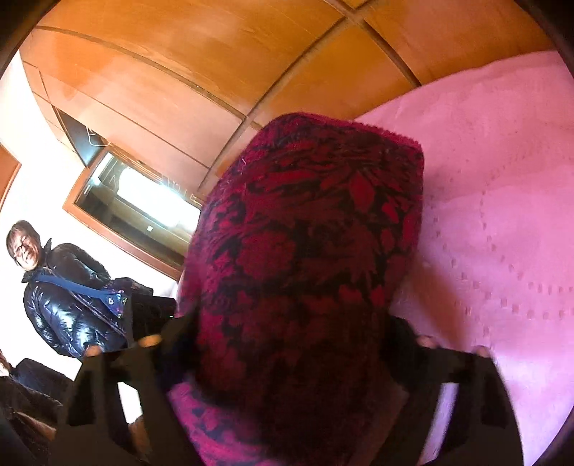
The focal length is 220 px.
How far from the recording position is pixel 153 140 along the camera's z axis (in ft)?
2.182

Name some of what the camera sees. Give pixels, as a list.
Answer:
- pink bedspread (502, 222)
- window (151, 201)

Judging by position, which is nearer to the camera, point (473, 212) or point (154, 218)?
point (473, 212)

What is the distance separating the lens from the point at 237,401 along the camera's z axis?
0.222ft

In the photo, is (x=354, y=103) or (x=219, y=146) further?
(x=219, y=146)

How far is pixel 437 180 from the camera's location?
165 mm

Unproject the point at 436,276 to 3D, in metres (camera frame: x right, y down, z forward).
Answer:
(0.103, 0.028, 0.125)

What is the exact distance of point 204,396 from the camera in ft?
0.241

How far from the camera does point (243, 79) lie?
0.392 m

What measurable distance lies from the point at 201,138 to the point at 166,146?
7.30 inches

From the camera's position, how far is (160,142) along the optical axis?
67.3 cm

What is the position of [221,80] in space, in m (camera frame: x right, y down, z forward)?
(-0.151, -0.364, 0.404)

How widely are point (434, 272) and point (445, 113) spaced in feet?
0.706

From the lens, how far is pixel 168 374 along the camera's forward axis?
6.4 cm

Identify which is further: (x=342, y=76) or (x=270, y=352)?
(x=342, y=76)

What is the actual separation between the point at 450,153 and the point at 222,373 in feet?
0.831

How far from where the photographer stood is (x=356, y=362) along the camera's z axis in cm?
7.3

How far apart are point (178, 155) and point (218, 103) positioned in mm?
331
